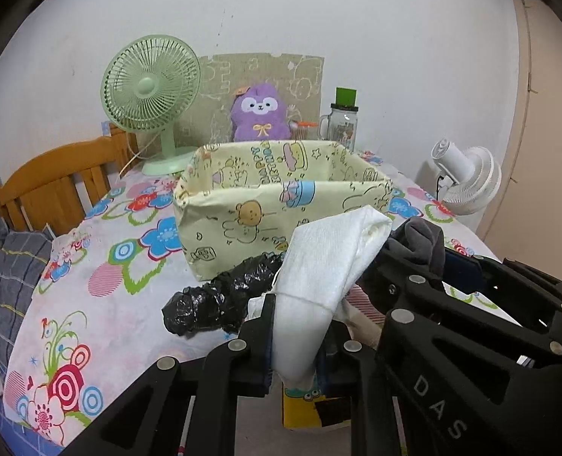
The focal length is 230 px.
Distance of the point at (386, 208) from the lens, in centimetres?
20.9 centimetres
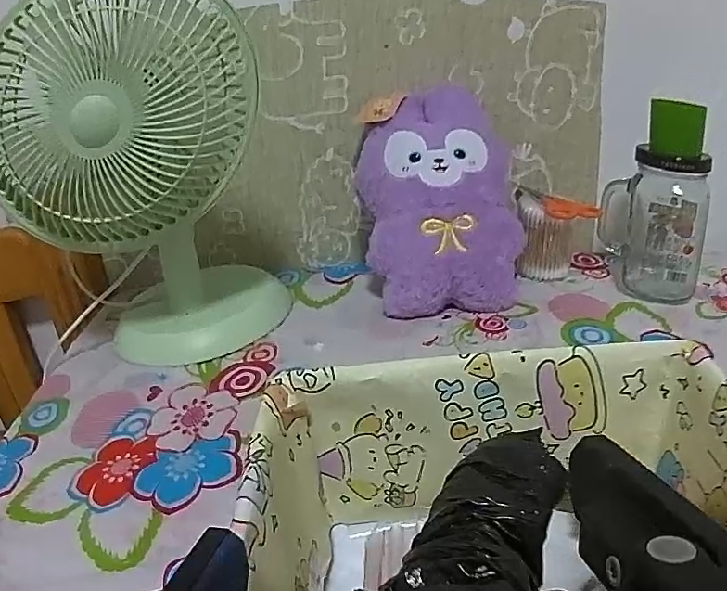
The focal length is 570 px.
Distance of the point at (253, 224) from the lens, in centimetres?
60.6 centimetres
